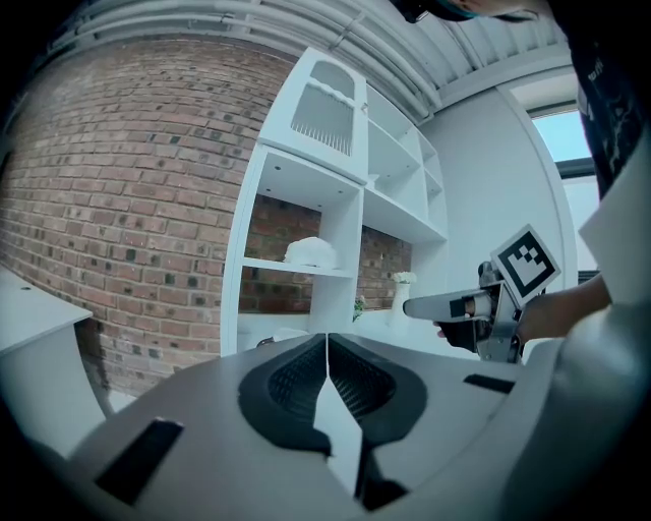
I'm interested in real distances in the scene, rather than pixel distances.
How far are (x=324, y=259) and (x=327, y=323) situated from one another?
0.687 feet

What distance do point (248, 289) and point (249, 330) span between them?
146mm

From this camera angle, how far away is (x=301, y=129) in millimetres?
308

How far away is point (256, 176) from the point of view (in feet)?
0.863

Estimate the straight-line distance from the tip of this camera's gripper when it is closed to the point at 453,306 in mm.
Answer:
136

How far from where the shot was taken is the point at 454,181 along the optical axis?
37.33 inches

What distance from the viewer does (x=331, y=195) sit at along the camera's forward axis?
1.464 feet

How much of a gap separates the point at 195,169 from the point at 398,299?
1.033 meters

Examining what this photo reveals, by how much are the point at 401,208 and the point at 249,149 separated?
0.642 meters

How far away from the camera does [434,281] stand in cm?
77.7

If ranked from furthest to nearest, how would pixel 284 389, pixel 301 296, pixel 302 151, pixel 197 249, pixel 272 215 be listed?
pixel 301 296 > pixel 272 215 > pixel 197 249 > pixel 302 151 > pixel 284 389

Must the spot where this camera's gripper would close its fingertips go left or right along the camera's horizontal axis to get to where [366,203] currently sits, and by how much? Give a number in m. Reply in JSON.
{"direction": "right", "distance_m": 0.131}

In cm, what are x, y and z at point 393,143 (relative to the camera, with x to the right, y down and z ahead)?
(28.3, -49.3, 52.8)

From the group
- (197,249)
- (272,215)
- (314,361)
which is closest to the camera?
(314,361)

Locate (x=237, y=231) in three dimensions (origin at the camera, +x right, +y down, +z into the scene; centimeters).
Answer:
(-15.7, -5.1, 24.9)

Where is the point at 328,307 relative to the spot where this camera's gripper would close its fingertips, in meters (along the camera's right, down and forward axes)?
(-0.002, 0.091, 0.343)

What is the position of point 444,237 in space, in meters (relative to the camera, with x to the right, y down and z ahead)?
(0.644, -0.124, 0.716)

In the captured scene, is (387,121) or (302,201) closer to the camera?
(302,201)

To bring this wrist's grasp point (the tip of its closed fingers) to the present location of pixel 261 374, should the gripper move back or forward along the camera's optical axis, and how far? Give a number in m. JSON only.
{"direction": "back", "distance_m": 0.054}

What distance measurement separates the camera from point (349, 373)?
0.268 feet

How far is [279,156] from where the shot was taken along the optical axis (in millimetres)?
286

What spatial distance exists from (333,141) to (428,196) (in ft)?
2.594

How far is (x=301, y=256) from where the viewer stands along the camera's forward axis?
1.116 feet

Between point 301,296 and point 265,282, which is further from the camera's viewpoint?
point 301,296

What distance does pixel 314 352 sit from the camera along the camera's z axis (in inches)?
3.62

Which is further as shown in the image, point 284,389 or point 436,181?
point 436,181

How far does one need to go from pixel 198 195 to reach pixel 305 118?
1.434 feet
